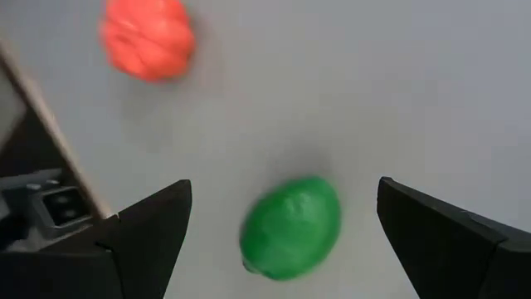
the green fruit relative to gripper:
Right by 9 mm, down by 63 mm and forward by 61 mm.
